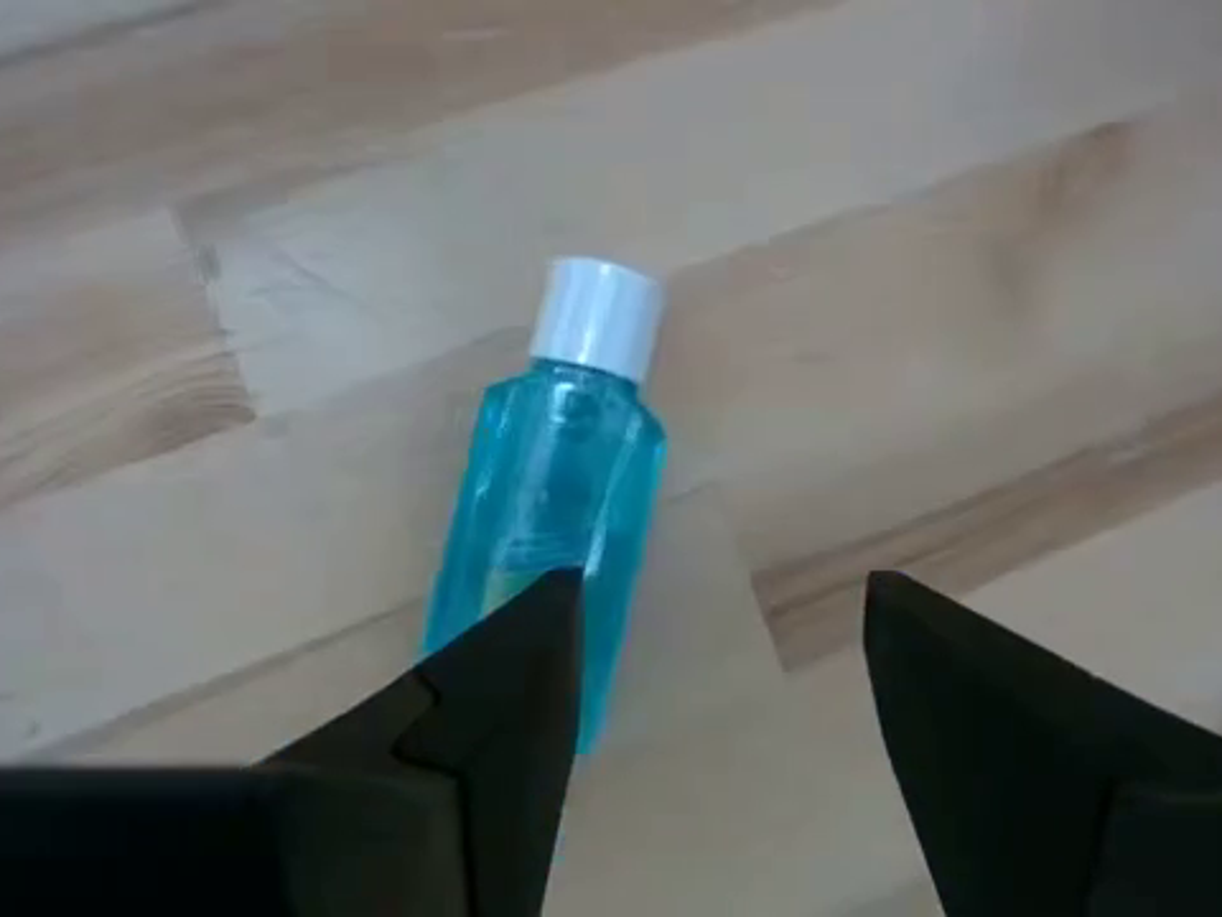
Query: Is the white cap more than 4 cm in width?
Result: No
